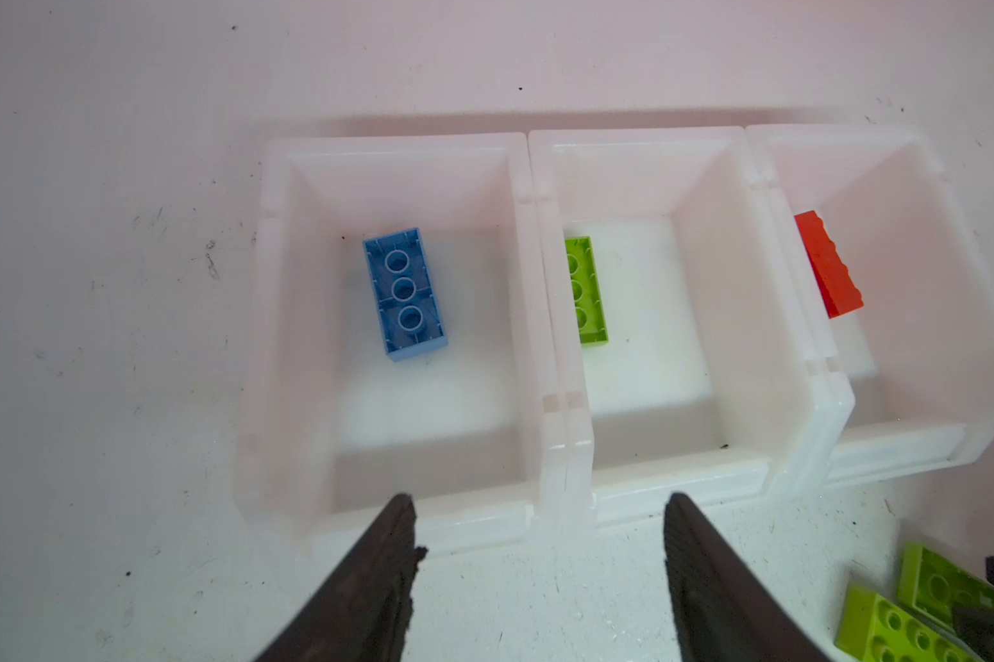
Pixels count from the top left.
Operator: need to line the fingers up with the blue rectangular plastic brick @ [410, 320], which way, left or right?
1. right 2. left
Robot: 2. left
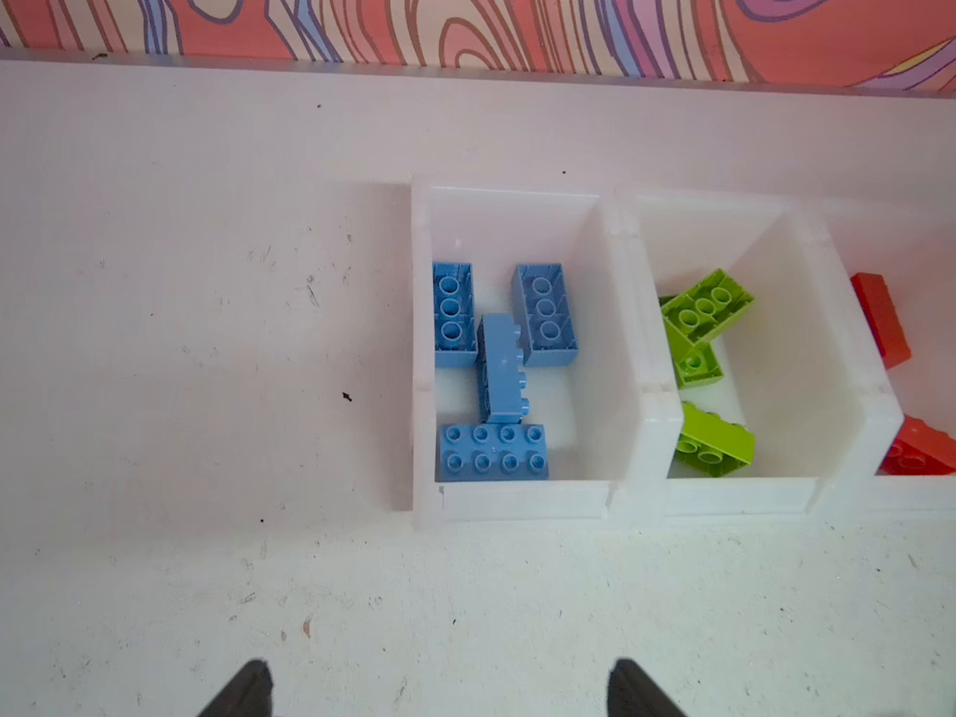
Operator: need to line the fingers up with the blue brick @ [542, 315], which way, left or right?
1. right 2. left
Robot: 1. right
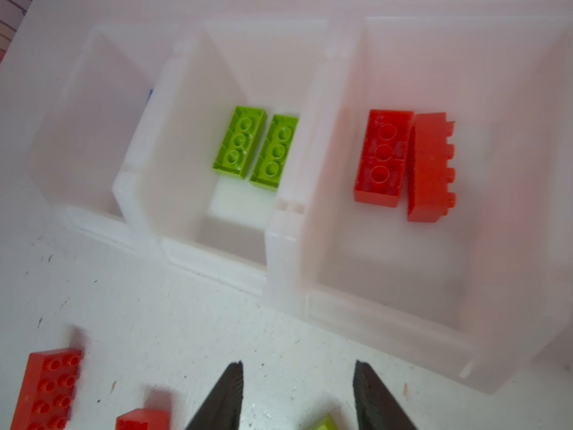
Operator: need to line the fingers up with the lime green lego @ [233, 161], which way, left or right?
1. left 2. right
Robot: 1. left
